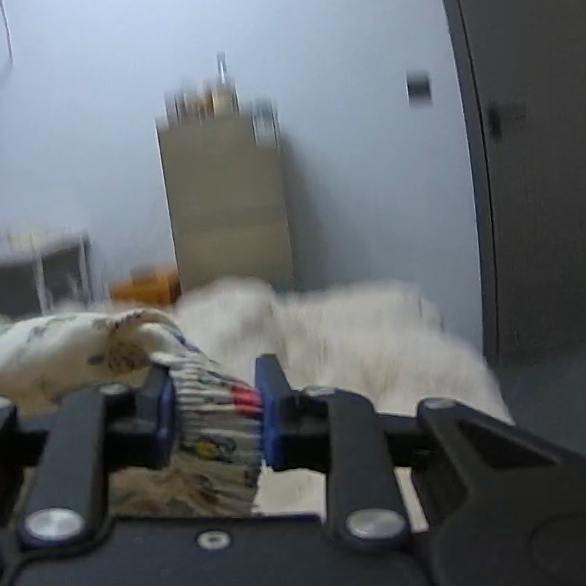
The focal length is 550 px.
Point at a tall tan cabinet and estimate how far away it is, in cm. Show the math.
Position in the image: (227, 207)
Edges: (169, 211), (284, 199)
Apparent size = √((284 - 169)² + (211 - 199)²) = 116 px
Real size ≈ 37.0 cm
Distance from the camera = focal length · real size / apparent size = 550 · 37.0 / 116 = 175.4 cm
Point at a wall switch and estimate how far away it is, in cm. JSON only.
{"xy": [419, 85], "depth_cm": 194.7}
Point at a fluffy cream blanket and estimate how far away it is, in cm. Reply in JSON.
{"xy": [360, 339], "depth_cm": 80.3}
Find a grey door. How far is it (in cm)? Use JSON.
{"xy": [544, 111], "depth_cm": 180.1}
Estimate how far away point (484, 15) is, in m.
1.83
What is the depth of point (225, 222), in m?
1.75
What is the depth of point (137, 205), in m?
2.25
